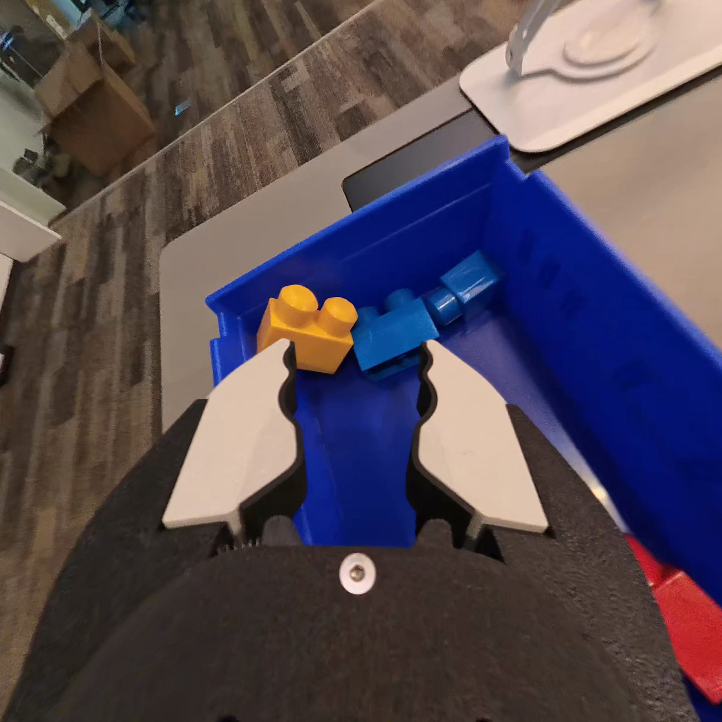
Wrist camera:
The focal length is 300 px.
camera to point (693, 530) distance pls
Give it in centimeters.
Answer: About 14.6 cm.
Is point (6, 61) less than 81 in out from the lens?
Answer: No.
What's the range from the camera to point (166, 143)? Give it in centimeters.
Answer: About 220.4 cm.
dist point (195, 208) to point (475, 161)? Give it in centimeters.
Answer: About 205.2 cm.
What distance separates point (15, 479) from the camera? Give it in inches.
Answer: About 59.6 in.
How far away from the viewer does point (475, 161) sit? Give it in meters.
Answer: About 0.179 m.
